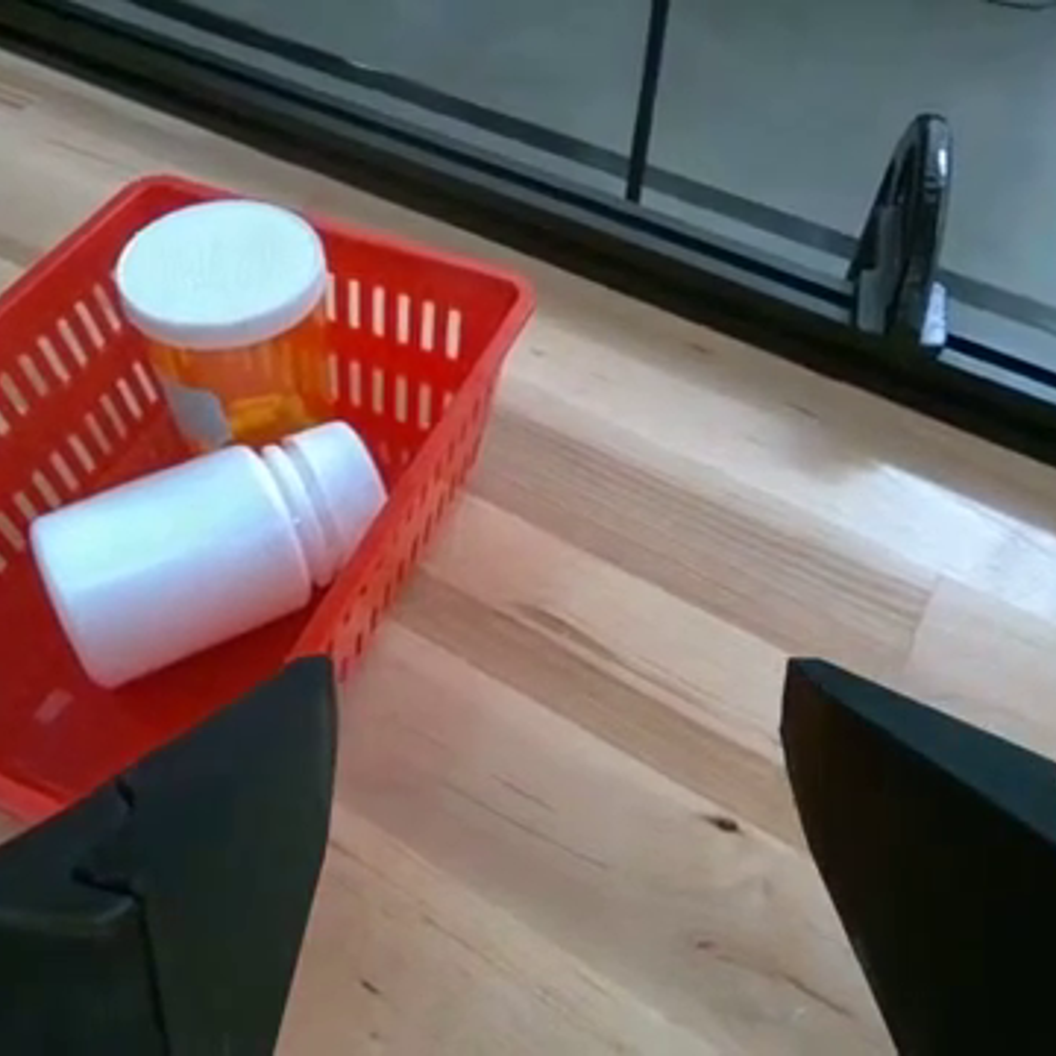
Does the white bottle at [195, 552] measure under 0.75 inches across? Answer in JSON.

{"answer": false}

Which way does the white bottle at [195, 552] need to move, left or right, to be horizontally centred in the photo? Answer in JSON.

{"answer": "right"}

